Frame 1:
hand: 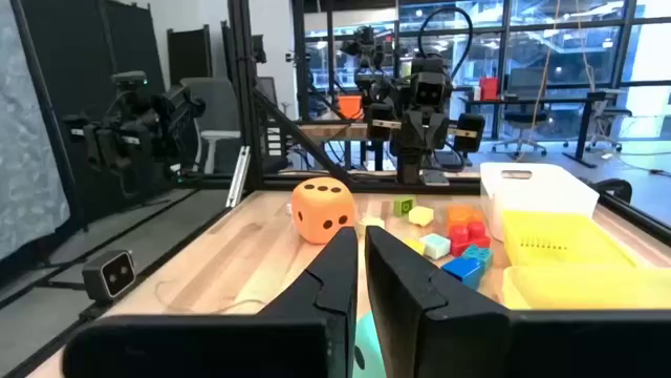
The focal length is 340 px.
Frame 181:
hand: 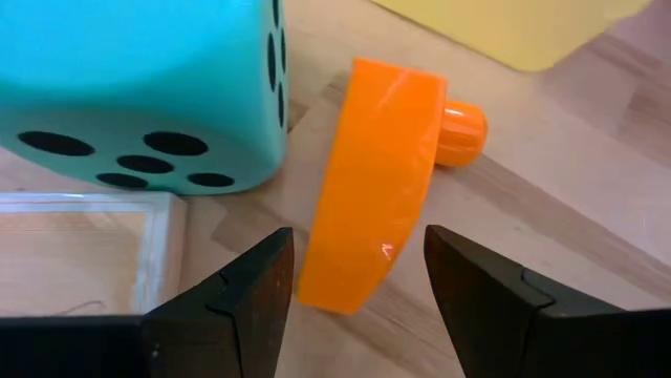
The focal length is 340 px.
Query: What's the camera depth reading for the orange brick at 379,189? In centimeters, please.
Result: 11 centimetres.
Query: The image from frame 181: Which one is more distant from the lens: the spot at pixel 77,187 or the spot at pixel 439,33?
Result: The spot at pixel 439,33.
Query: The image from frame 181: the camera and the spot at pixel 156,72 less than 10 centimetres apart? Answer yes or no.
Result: Yes.
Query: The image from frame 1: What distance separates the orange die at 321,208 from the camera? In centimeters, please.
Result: 51 centimetres.
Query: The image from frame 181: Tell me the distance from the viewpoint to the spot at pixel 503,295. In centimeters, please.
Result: 7 centimetres.
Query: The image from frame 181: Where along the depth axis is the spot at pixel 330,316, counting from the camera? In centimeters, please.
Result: 14 centimetres.
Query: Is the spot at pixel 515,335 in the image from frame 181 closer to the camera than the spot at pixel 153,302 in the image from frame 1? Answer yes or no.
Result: Yes.
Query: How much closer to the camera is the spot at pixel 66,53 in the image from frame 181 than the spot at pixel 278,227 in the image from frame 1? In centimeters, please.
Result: 53 centimetres.
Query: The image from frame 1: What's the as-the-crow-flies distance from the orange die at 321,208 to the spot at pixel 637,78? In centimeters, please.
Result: 435 centimetres.
